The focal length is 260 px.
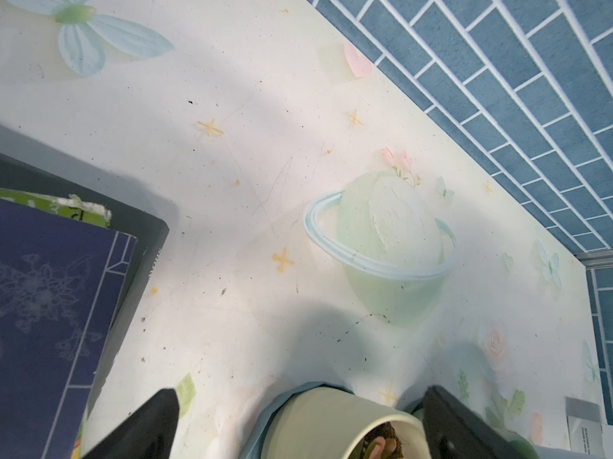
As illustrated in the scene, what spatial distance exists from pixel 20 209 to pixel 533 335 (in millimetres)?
664

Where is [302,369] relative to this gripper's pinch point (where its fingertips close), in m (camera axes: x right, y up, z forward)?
(-0.002, -0.066, 0.140)

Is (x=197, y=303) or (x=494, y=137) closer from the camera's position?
(x=197, y=303)

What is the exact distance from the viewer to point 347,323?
269 mm

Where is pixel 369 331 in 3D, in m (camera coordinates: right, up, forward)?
(0.069, -0.107, 0.281)

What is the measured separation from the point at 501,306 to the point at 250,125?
1.540 feet

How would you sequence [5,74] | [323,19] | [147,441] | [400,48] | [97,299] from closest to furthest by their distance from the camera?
[147,441], [97,299], [5,74], [323,19], [400,48]

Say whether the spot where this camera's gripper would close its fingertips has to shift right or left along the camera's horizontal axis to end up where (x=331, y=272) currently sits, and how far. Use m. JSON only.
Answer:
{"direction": "right", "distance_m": 0.029}

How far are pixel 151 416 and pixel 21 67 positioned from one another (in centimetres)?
25.4

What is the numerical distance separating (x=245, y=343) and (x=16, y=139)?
0.213 m

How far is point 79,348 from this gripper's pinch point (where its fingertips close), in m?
0.102

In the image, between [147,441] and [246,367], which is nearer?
[147,441]

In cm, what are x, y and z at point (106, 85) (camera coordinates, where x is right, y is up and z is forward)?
(-16.3, 10.9, 21.3)

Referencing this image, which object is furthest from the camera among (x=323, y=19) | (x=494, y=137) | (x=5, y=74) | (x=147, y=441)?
(x=494, y=137)

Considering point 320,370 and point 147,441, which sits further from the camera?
point 320,370

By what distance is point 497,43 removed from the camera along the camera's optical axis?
0.372 metres

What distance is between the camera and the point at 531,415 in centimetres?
40.0

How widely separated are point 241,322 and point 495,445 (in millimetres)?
188

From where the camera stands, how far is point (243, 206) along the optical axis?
245 mm

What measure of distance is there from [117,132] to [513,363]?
590mm

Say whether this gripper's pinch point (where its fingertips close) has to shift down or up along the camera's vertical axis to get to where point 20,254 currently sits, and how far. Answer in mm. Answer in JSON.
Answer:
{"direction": "up", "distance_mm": 46}

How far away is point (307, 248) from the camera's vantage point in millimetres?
268

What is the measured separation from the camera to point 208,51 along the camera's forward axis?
0.883 feet

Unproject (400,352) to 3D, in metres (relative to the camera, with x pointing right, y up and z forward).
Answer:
(0.109, -0.136, 0.296)

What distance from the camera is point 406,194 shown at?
0.373 meters

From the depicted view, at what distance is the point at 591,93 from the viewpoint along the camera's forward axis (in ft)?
1.279

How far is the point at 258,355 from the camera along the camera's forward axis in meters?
0.216
